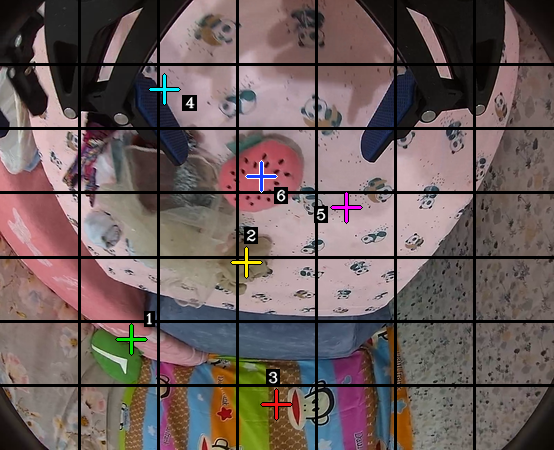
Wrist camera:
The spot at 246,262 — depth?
23.6 cm
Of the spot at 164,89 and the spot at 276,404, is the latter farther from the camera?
yes
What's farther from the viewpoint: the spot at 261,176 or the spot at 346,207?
the spot at 346,207
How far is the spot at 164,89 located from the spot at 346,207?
22.0 cm
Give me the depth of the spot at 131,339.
72.9 cm
